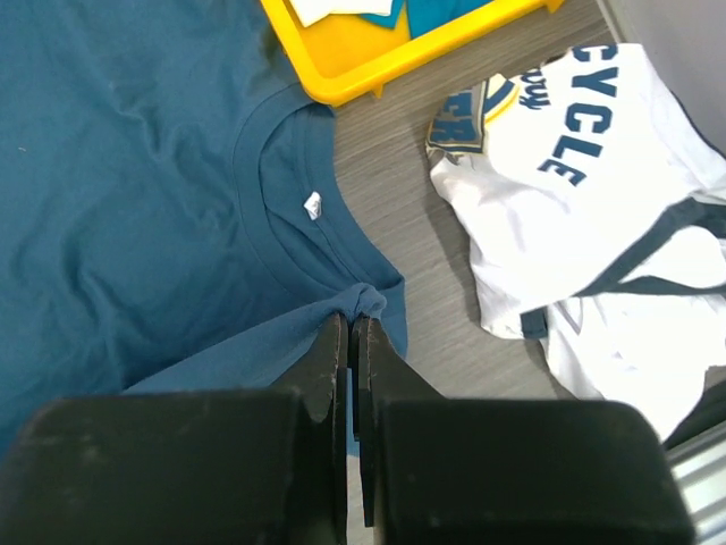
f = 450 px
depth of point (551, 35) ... 0.34 meters
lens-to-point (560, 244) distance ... 0.27 meters
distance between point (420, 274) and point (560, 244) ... 0.11 meters
